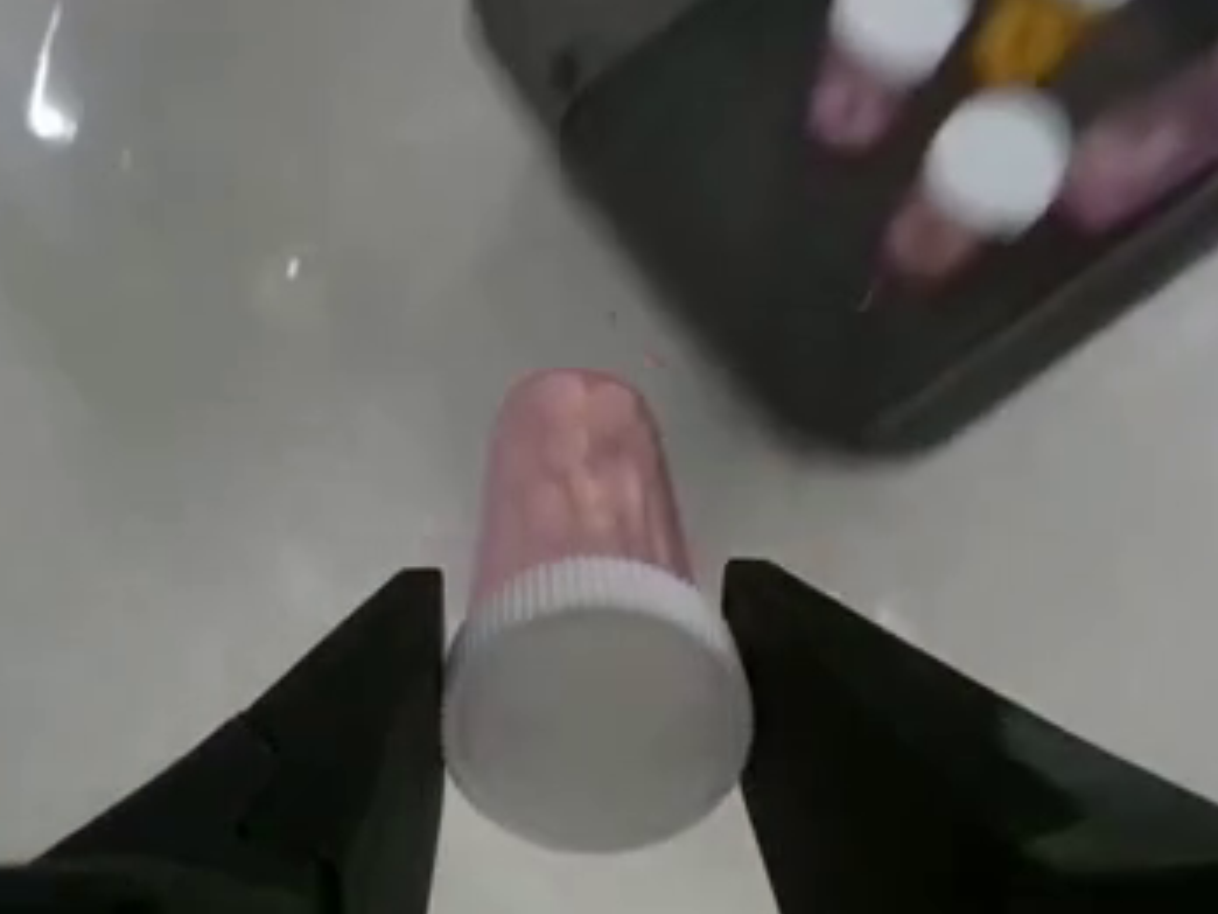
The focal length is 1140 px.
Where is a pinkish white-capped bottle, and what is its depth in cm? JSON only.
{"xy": [586, 621], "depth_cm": 8.7}
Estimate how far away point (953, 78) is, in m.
0.296
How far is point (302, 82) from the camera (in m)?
0.324
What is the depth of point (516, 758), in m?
0.091
